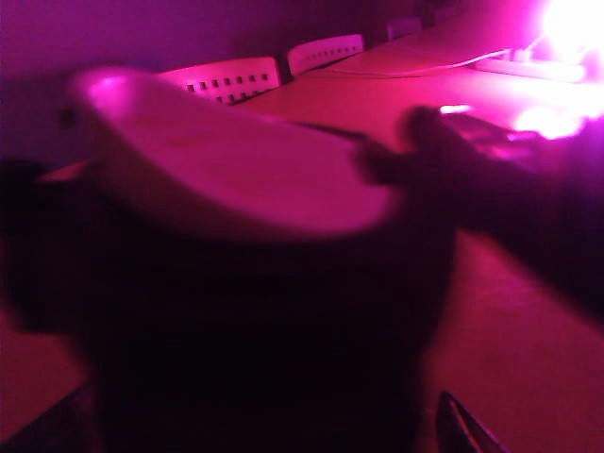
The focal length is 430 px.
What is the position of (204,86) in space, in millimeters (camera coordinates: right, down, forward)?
(-218, -293, 909)

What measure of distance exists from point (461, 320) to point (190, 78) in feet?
2.468

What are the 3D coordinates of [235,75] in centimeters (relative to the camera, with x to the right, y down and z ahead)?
(-16.3, -34.0, 97.5)

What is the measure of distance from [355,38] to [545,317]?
1.468 m

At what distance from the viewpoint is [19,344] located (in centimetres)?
30.5

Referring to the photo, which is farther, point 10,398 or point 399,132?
point 399,132

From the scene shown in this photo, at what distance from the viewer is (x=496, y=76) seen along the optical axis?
124.6cm

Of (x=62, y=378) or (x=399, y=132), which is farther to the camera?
(x=399, y=132)

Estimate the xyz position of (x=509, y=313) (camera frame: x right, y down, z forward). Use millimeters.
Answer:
(164, 72, 350)

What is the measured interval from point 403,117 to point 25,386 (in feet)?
2.534

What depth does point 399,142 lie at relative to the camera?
732mm

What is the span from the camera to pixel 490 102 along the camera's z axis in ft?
3.232

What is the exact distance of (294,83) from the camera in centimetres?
113.2

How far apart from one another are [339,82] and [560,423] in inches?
40.50

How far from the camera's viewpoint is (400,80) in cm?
118.5

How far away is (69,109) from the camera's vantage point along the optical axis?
2106 millimetres

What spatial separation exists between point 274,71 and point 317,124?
0.333m

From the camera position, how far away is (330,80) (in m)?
1.166

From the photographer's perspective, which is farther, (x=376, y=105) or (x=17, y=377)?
(x=376, y=105)

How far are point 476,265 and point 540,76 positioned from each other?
42.37 inches

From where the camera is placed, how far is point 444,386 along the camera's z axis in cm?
28.5
